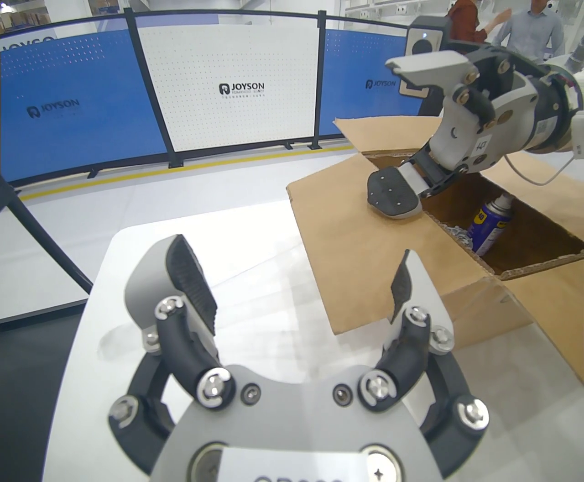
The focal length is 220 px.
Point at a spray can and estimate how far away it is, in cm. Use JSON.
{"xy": [491, 222], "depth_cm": 32.8}
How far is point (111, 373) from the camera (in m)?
0.242
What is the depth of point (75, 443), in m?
0.191
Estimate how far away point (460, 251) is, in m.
0.173
